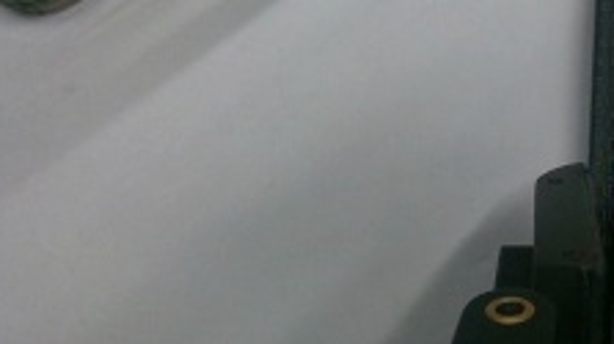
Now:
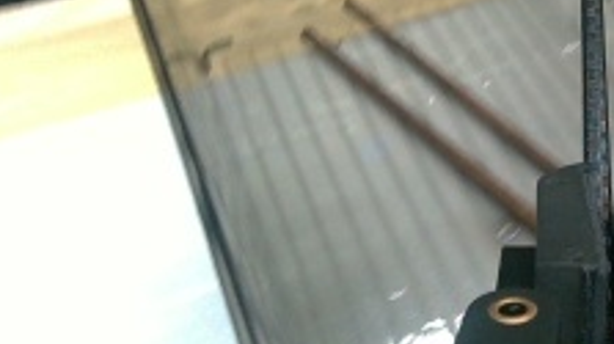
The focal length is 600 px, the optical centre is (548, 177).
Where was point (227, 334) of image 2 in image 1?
out of view
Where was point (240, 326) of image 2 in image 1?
out of view
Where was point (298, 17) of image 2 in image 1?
out of view
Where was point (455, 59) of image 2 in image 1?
out of view
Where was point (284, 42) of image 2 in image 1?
out of view
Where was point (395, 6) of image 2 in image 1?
out of view
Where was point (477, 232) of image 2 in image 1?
out of view
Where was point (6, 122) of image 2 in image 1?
out of view
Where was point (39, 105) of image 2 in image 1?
out of view
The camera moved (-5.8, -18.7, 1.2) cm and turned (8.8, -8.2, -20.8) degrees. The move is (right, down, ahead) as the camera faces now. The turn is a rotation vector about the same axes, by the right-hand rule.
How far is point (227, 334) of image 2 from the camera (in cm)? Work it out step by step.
Same point in image 1: out of view, so can't triangulate
Depth by eye ~ 18.3 cm
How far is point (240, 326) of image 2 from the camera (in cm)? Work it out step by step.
Same point in image 1: out of view, so can't triangulate
Depth by eye ~ 18.2 cm
